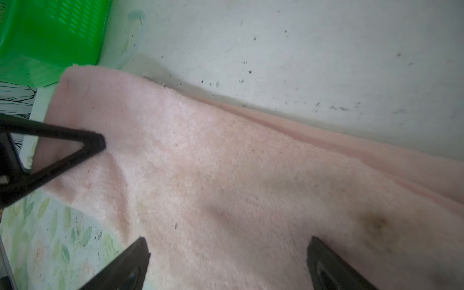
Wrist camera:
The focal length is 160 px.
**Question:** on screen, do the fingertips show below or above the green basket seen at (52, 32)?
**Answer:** Below

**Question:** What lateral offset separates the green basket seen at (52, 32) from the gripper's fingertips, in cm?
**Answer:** Left: 23.8 cm

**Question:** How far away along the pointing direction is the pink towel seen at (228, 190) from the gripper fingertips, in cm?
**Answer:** 3.8 cm

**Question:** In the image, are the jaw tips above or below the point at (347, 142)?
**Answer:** Below

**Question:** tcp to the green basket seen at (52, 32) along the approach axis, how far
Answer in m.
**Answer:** 0.212 m

